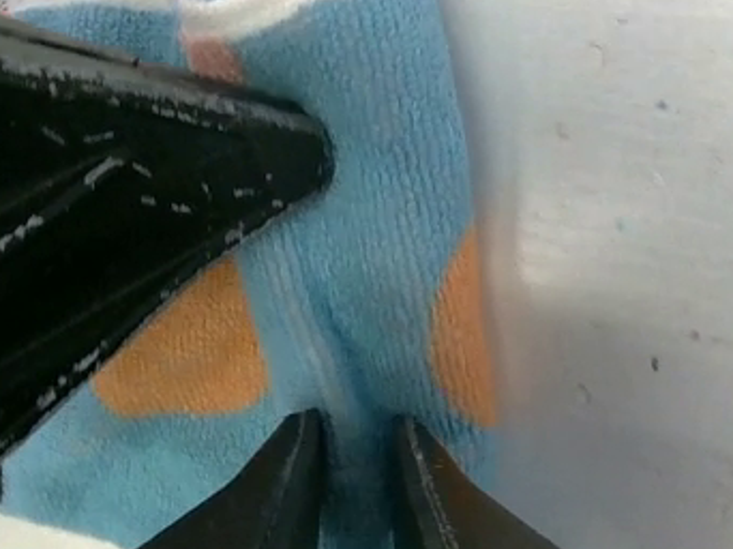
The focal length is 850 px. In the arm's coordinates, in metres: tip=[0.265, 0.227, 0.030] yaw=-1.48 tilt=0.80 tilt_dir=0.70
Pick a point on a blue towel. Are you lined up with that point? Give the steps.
Blue towel: at (341, 314)
Going straight down, the gripper lands at: (359, 431)
Offset right in the picture ≈ -0.004 m
Offset up in the picture ≈ 0.020 m
Picture right, in the arm's axes = (cos(yaw), sin(yaw)) = (cos(-1.48), sin(-1.48)) = (0.091, -0.996)
Picture up, in the arm's axes = (-sin(yaw), cos(yaw)) = (0.996, 0.091)
Move = offset right × picture right + offset up × picture up = -0.004 × (0.091, -0.996) + 0.020 × (0.996, 0.091) = (0.020, 0.006) m
Target = tip + move = (0.265, 0.227) + (0.020, 0.006) = (0.285, 0.233) m
Distance to move = √(0.020² + 0.006²) = 0.021 m
Lined up (within 0.02 m)? 0.021 ≥ 0.02, so no
